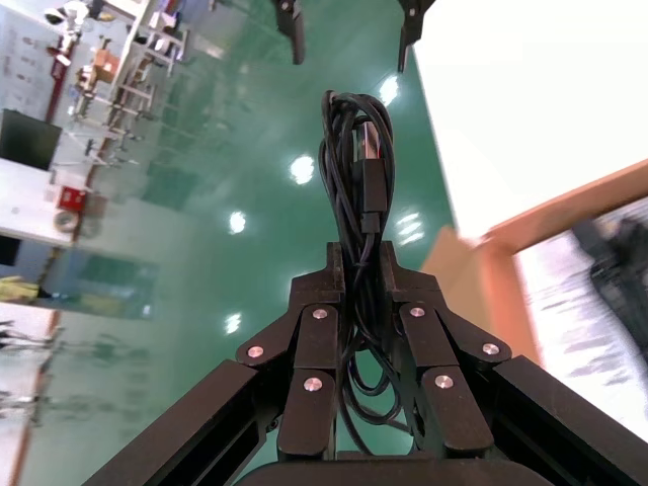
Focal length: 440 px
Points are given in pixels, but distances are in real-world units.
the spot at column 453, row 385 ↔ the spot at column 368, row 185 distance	7.2 centimeters.
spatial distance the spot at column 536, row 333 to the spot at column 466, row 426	33.8 centimeters.
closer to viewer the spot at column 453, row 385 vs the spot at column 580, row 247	The spot at column 453, row 385.
